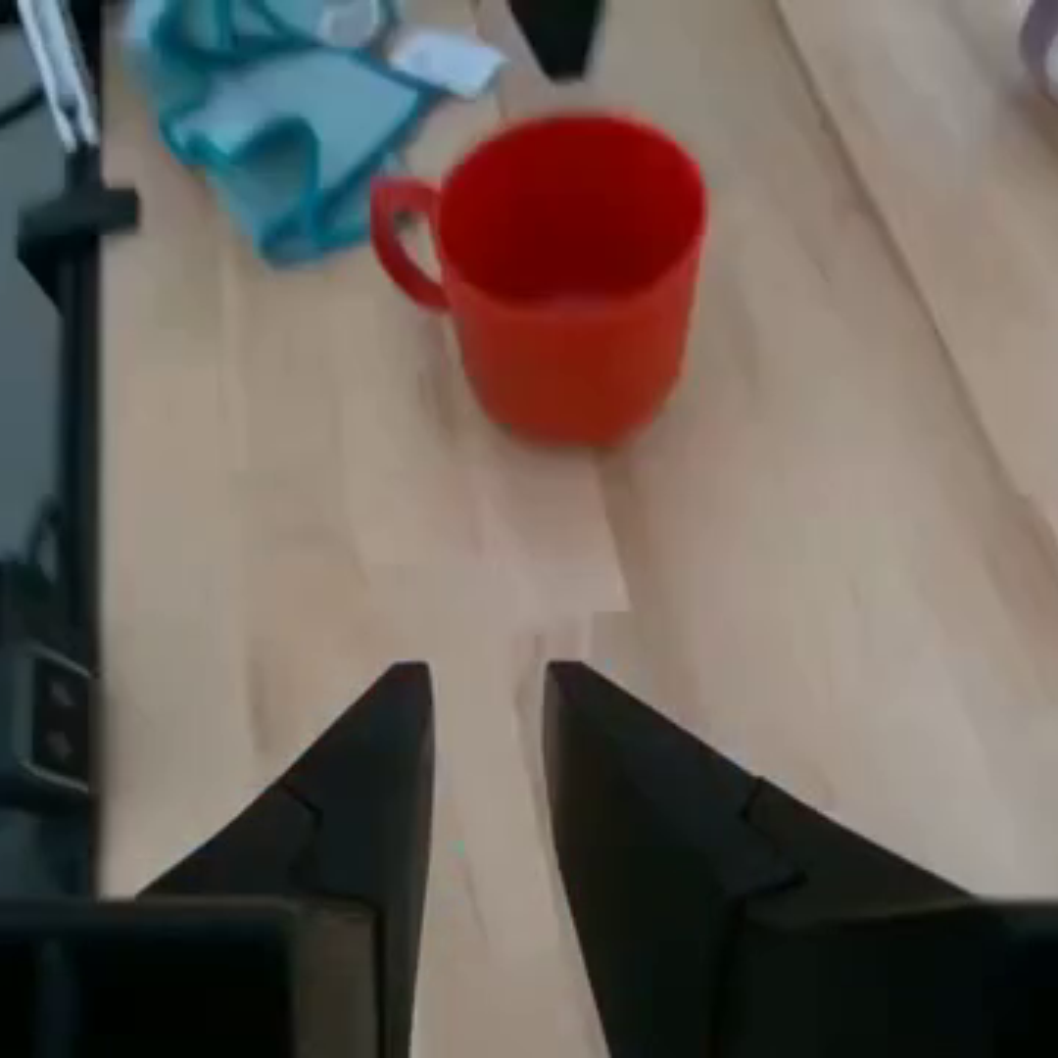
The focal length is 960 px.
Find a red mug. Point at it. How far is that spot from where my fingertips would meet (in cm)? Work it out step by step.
Where the fingertips would meet: pixel (503, 697), depth ≈ 10.9 cm
Red mug: pixel (565, 216), depth ≈ 34.2 cm
Forward = object depth − fingertip depth = 34.2 − 10.9 = 23.3 cm
Right of the fingertips ≈ 4.5 cm
Down from the fingertips ≈ -13.3 cm
Straight-line distance = √(forward² + right² + down²) = √(23.3² + 4.5² + (-13.3)²) = 27.2 cm
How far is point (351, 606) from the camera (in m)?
0.354
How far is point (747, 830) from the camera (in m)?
0.066
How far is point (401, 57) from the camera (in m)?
0.463
